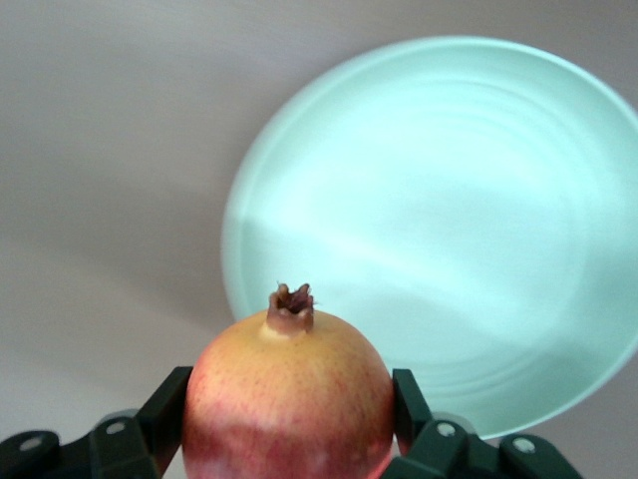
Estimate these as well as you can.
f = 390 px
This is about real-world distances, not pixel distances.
### The spot at pixel <593, 448> from the spot at pixel <180, 441>, distance?
Approx. 10.6 inches

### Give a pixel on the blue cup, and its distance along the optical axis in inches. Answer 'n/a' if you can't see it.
n/a

### Locate the pomegranate and estimate the distance from the camera (inches). Answer 'n/a' if you can't see it.
<288, 400>, 4.3 inches

